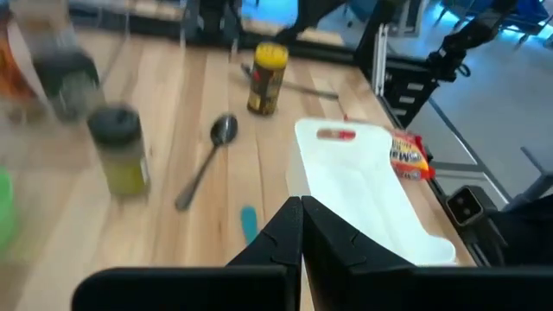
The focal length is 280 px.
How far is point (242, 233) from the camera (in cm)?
32.4
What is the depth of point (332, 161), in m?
0.41
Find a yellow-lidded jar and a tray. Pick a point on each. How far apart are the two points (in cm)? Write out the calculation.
Yellow-lidded jar: at (265, 78), depth ≈ 42.5 cm
Tray: at (363, 190), depth ≈ 40.7 cm
Offset across the image ≈ 22.1 cm
Depth offset = 42.5 - 40.7 = 1.8 cm
Straight-line distance = sqrt(offset across the image^2 + depth offset^2) = sqrt(22.1^2 + 1.8^2) = 22.2 cm
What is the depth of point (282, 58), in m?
0.41
